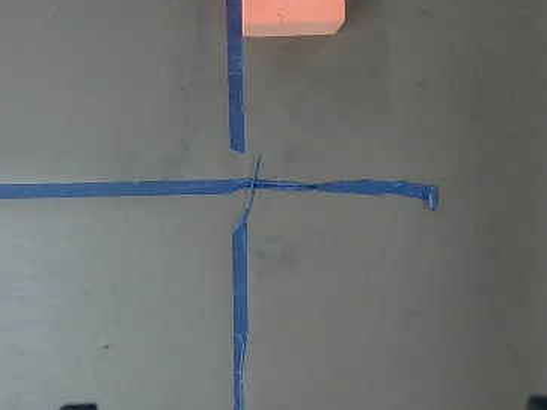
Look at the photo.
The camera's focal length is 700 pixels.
the point at 409,62 z distance from camera:
47.2 centimeters.
sensor-to-point at 479,76 distance:
47.4 centimeters.
3D dist the point at 391,3 to the point at 61,365:
33.6 centimeters.
lens-to-point at 61,365 distance:
48.8 centimeters.
